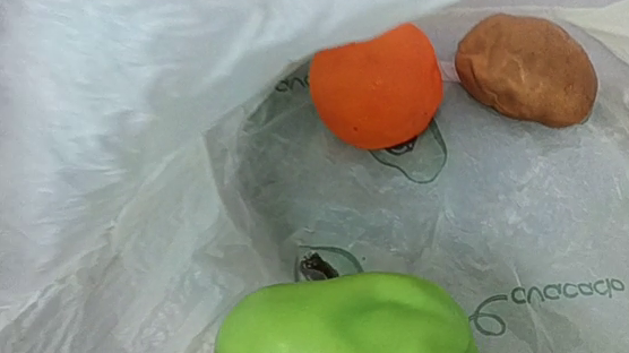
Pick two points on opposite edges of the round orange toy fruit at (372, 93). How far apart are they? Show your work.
True span ≈ 6.9 cm
Opposite edges: (318, 111), (439, 72)
Span in pixels = √((439 - 318)² + (111 - 72)²) = 127 px
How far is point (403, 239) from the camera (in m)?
0.210
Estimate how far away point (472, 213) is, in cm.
21.0
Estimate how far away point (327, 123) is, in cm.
21.0
